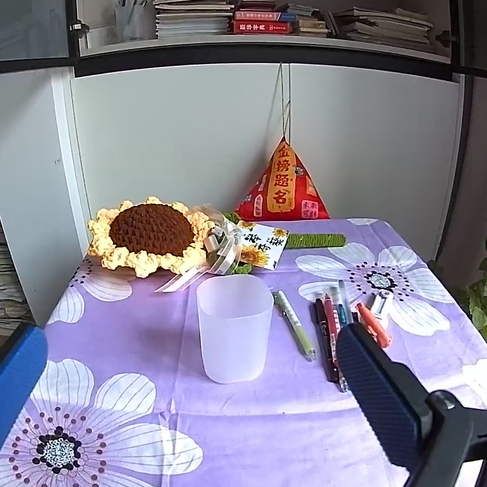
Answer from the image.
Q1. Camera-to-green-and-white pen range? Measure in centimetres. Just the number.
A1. 43

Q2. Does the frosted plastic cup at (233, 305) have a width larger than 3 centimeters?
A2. yes

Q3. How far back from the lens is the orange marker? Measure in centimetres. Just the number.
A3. 38

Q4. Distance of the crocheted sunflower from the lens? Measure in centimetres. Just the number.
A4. 51

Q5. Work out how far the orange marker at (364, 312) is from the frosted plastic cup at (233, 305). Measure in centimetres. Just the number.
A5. 17

